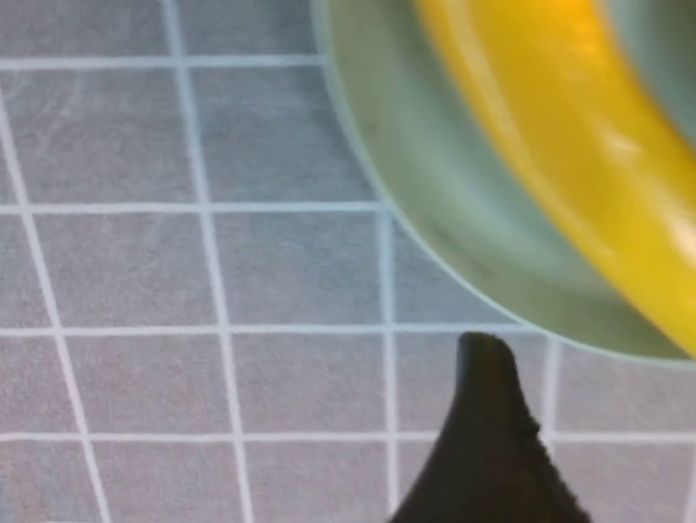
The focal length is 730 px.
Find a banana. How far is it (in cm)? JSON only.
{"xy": [518, 32], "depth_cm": 13.9}
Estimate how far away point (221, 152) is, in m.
0.193
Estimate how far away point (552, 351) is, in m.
0.217
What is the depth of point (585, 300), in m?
0.187
